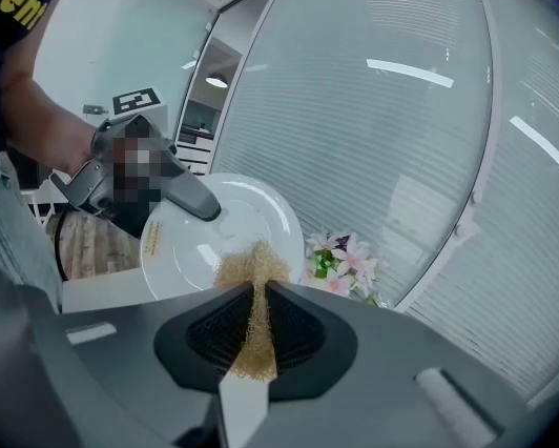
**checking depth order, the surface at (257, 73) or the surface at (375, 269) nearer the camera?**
surface at (375, 269)

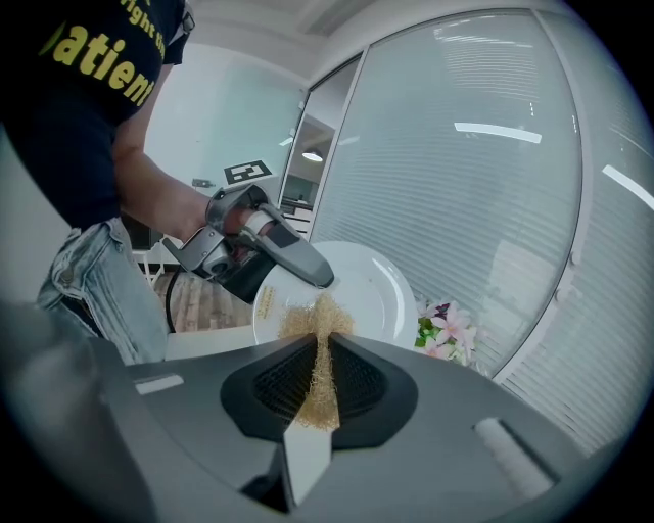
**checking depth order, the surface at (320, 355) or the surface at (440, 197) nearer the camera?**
surface at (320, 355)

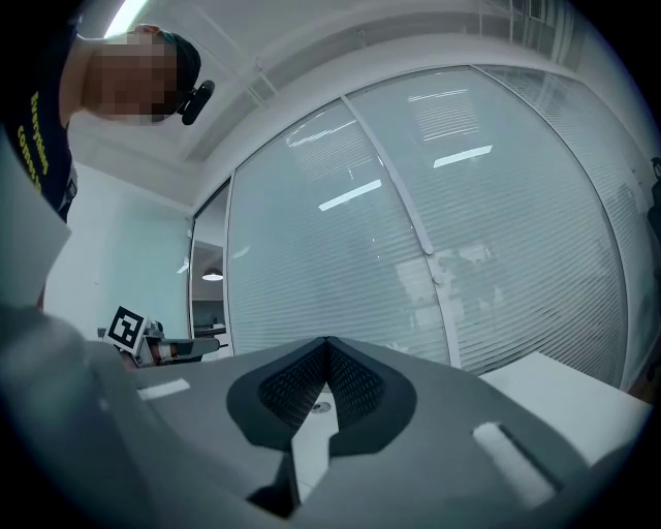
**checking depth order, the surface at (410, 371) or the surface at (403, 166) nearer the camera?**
surface at (410, 371)

